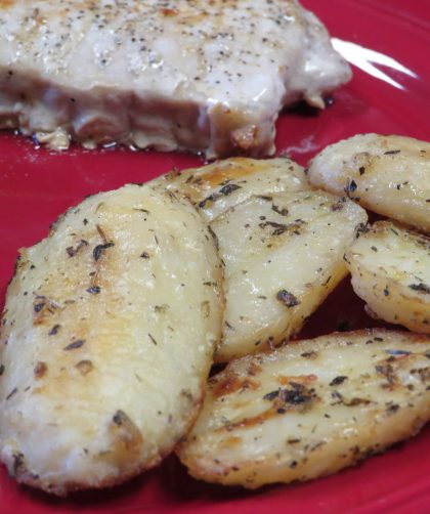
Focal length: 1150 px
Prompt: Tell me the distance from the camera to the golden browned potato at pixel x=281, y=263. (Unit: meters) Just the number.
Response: 0.267

